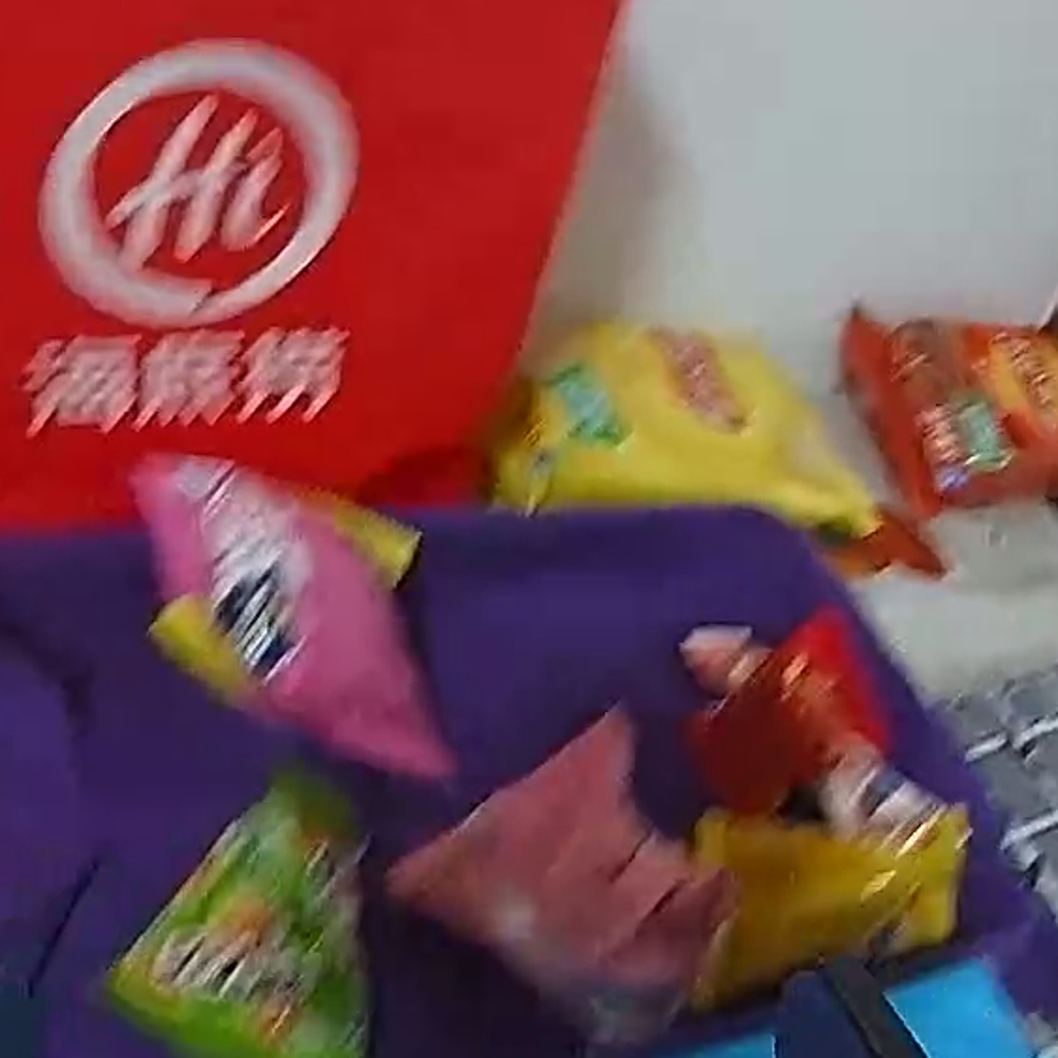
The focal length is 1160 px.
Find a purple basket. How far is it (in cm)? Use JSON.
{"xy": [51, 715], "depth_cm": 33.7}
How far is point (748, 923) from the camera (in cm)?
32.2
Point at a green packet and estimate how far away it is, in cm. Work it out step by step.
Position in the image: (248, 959)
Edges: (192, 874), (369, 1019)
Size in the image = √((369 - 192)² + (1019 - 874)²) = 229 px
Physical size ≈ 6.0 cm
Depth = focal length × physical size / size in the image = 1160 × 6.0 / 229 = 30.4 cm
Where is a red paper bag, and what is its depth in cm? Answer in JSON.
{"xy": [202, 151], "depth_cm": 28.6}
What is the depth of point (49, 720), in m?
0.34
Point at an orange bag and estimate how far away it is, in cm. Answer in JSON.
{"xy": [981, 414], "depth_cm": 54.3}
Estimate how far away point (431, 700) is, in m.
0.39
